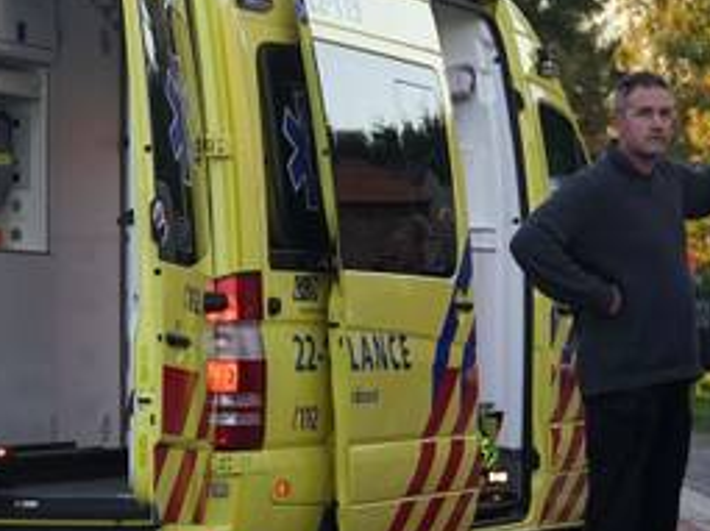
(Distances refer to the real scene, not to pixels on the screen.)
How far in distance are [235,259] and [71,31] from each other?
9.16 ft

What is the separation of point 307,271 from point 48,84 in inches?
91.3

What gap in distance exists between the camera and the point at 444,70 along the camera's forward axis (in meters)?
11.9

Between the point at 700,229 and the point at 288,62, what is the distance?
38274mm

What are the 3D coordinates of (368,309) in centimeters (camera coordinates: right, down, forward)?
(5, 17, 1071)

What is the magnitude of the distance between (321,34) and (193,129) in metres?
0.86

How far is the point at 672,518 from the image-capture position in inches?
386

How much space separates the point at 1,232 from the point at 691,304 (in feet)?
11.2

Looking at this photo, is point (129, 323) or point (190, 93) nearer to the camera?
point (190, 93)

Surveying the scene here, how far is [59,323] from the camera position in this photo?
40.5 feet

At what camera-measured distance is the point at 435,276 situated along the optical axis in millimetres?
11381

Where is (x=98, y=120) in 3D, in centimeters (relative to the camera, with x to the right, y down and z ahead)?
(-113, -64, 1254)

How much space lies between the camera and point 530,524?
12.4 metres

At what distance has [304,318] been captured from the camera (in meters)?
10.4

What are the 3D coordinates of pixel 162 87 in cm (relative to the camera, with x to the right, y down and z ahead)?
(-67, -62, 984)

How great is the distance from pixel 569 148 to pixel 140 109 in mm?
3936

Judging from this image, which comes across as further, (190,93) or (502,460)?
(502,460)

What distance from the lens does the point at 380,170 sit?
36.0ft

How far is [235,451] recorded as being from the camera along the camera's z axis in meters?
9.93

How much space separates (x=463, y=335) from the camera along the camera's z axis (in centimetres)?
1161

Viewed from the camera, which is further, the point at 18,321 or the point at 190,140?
the point at 18,321
